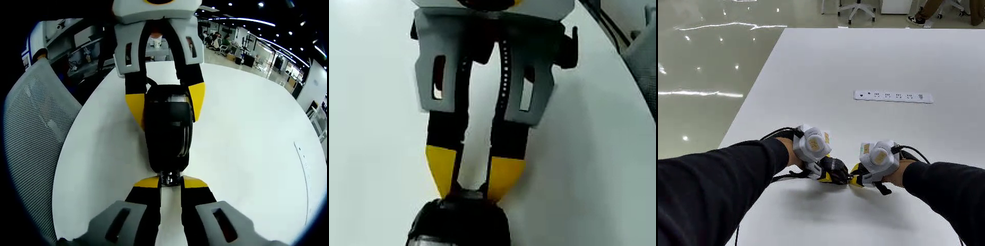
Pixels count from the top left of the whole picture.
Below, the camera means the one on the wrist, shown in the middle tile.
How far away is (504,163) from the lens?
153mm

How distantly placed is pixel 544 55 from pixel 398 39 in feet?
0.886

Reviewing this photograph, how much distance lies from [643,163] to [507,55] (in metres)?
0.180

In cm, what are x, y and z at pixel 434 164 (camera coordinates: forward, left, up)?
(15.7, 3.9, -2.8)

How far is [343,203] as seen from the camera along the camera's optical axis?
6.40 inches

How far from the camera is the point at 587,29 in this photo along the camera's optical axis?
37.9cm

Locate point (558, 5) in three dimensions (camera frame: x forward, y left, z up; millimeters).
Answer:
(88, -28, 49)

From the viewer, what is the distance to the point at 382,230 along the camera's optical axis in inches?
6.01

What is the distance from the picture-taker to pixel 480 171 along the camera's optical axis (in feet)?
0.627

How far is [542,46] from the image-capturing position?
0.133 metres

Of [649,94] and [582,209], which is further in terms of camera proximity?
[649,94]

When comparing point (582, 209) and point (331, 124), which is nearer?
point (582, 209)

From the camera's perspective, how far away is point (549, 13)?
0.098 metres

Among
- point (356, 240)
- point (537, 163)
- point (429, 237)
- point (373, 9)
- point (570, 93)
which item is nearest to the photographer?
point (429, 237)

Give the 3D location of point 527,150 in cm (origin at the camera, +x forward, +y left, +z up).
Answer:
(20.8, -3.1, -2.3)

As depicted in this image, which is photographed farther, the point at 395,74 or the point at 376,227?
the point at 395,74

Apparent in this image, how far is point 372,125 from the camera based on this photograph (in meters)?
0.218

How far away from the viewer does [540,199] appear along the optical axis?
0.585ft

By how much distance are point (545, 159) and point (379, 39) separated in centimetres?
30.3

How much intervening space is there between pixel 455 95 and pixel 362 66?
210 mm

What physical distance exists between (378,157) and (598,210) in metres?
0.195

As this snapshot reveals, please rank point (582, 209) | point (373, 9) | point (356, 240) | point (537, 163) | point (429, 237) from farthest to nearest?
point (373, 9), point (537, 163), point (582, 209), point (356, 240), point (429, 237)

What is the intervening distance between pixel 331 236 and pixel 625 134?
294mm
